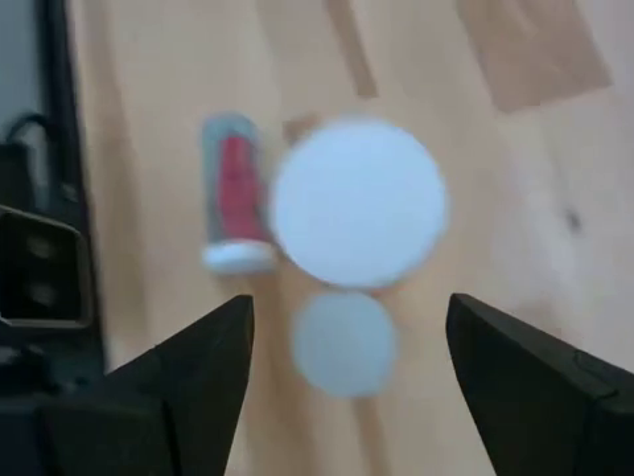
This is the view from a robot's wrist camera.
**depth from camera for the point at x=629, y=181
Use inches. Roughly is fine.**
6 inches

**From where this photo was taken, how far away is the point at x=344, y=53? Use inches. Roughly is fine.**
8 inches

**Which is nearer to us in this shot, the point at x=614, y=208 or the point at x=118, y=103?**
the point at x=614, y=208

